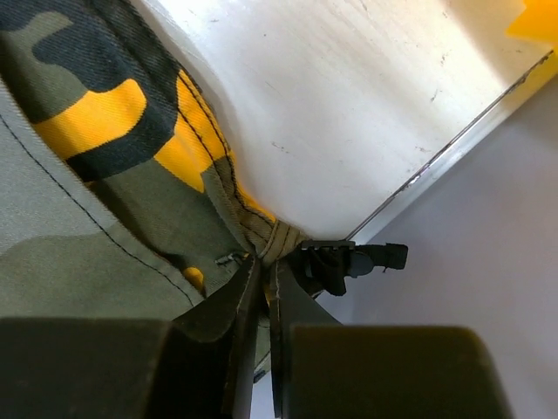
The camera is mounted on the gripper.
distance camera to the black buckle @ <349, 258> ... 14 centimeters
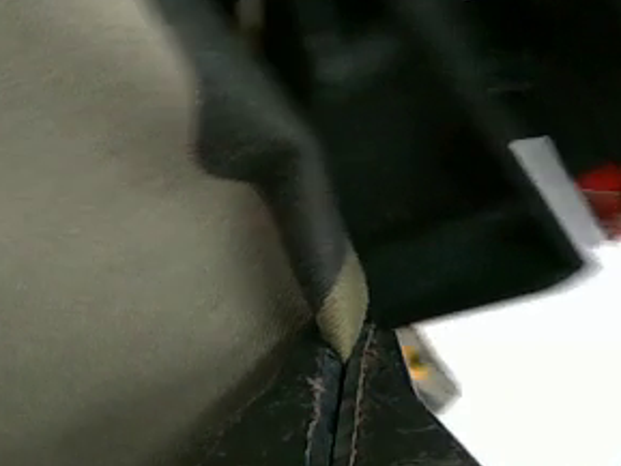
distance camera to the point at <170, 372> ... 14 centimeters
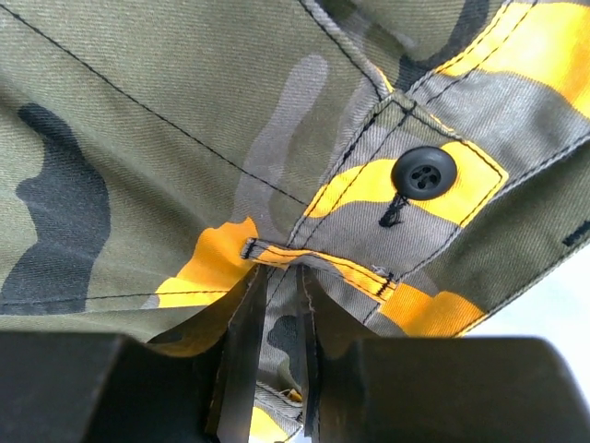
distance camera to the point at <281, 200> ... 12 centimeters
